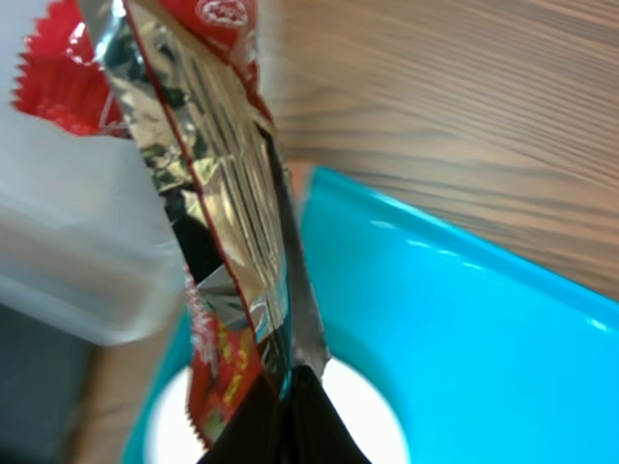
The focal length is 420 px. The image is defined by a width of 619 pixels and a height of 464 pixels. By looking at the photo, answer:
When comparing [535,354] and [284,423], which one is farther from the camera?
[535,354]

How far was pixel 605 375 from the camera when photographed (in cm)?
29.7

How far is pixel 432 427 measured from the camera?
310mm

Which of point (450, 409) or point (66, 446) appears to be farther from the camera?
point (66, 446)

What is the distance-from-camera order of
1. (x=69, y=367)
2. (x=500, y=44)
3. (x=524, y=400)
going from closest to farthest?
(x=500, y=44) → (x=524, y=400) → (x=69, y=367)

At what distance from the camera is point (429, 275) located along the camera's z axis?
29.7 cm

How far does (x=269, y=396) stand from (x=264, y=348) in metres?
0.01

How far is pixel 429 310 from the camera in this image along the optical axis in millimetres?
300

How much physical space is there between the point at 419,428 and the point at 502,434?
5.8cm

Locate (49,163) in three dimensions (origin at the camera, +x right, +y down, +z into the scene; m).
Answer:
(-0.197, -0.052, 0.307)

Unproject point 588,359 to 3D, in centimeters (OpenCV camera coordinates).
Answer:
(19.2, 8.8, 29.7)

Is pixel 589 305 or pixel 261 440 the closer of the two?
pixel 261 440

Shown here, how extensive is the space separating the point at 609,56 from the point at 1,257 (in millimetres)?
458

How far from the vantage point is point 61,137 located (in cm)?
30.4

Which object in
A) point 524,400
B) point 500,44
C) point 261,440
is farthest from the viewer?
point 524,400

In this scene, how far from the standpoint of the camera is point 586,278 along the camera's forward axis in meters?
0.29

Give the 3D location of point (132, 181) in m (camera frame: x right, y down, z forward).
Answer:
(-0.132, -0.037, 0.305)

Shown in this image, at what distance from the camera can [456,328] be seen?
300mm

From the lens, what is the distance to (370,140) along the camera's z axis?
0.958ft

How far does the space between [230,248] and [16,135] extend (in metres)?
0.32

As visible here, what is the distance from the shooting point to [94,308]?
12.59 inches

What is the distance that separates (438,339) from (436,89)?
172 mm

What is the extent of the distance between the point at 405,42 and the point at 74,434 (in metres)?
0.40
